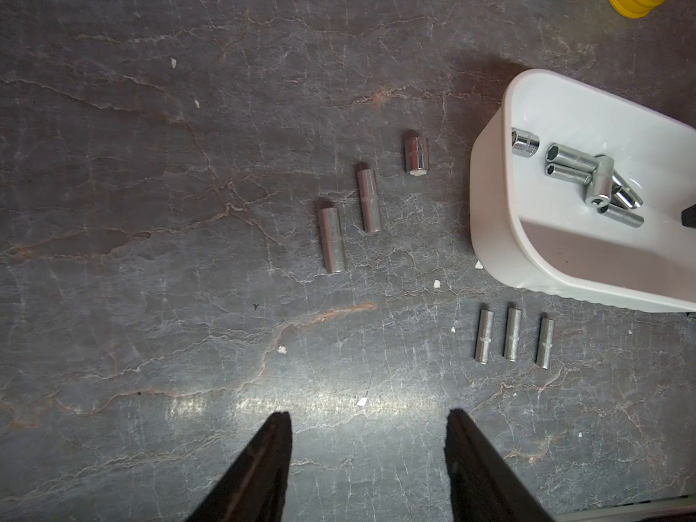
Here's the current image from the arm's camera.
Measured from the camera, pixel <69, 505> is 206 millimetres away.
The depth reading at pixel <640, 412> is 323 millimetres.
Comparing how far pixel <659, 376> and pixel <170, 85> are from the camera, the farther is pixel <659, 376>.
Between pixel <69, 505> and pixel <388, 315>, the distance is 247 millimetres.
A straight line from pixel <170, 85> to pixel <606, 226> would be 420 millimetres long.
